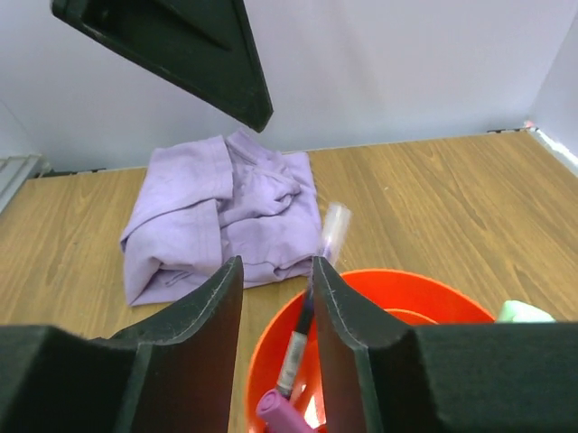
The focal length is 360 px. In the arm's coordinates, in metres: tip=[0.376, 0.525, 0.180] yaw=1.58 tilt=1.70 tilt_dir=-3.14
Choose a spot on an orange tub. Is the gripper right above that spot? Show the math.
Orange tub: at (418, 299)
Where the gripper would land: (283, 354)
Error right in the image ~ 0.087 m
Error up in the image ~ 0.036 m
Image right, in the arm's axes = (cos(yaw), sin(yaw)) = (cos(1.58), sin(1.58)) = (-0.009, 1.000)
Image up, in the arm's axes = (-sin(yaw), cos(yaw)) = (-1.000, -0.009)
Move = error right * image right + error up * image up = 0.087 * (-0.009, 1.000) + 0.036 * (-1.000, -0.009) = (-0.037, 0.087) m
Target = tip + move = (0.376, 0.525) + (-0.037, 0.087) = (0.339, 0.612) m
Length of the move = sqrt((-0.037)**2 + 0.087**2) = 0.095 m
Lined up (within 0.02 m)? 0.095 >= 0.02, so no
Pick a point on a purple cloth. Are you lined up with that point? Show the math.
Purple cloth: at (219, 198)
Where the gripper would land: (283, 354)
Error right in the image ~ -0.066 m
Error up in the image ~ 0.179 m
Image right, in the arm's axes = (cos(yaw), sin(yaw)) = (cos(1.58), sin(1.58)) = (-0.009, 1.000)
Image up, in the arm's axes = (-sin(yaw), cos(yaw)) = (-1.000, -0.009)
Move = error right * image right + error up * image up = -0.066 * (-0.009, 1.000) + 0.179 * (-1.000, -0.009) = (-0.178, -0.068) m
Target = tip + move = (0.376, 0.525) + (-0.178, -0.068) = (0.198, 0.457) m
Length of the move = sqrt((-0.178)**2 + (-0.068)**2) = 0.191 m
Lined up (within 0.02 m)? 0.191 >= 0.02, so no
